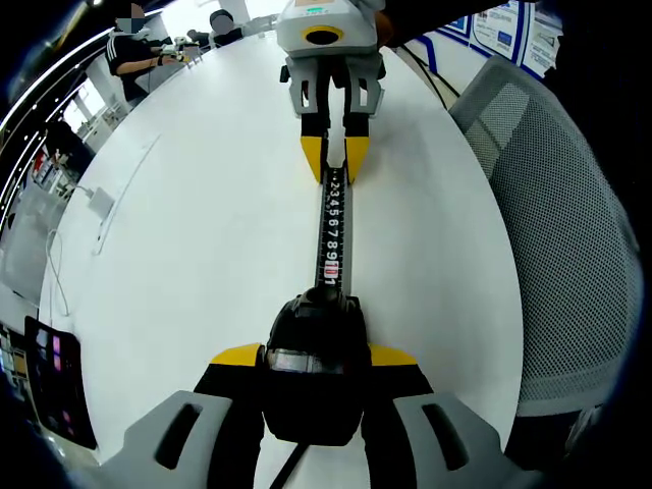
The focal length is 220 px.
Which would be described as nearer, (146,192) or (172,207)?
(172,207)

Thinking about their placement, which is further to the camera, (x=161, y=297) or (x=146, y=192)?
(x=146, y=192)

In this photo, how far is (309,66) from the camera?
149mm

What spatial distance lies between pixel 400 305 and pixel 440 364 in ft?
0.217

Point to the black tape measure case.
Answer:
(314,361)

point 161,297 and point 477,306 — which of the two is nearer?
point 477,306

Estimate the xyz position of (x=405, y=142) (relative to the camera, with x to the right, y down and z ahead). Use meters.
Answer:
(0.109, -0.136, 0.237)

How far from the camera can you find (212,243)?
203 millimetres

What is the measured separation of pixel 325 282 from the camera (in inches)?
6.95

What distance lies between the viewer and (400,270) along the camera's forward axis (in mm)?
176

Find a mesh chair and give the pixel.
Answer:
[565, 234]

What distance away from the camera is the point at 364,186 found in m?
0.213

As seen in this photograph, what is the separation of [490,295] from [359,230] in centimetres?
14.7

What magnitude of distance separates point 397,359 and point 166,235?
0.269 metres

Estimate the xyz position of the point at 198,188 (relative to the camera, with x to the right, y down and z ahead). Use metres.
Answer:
(-0.160, -0.077, 0.241)

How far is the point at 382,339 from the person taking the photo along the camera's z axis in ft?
0.516

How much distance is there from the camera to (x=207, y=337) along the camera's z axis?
164mm

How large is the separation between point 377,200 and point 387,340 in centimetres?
13.1

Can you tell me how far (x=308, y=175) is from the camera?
226 millimetres
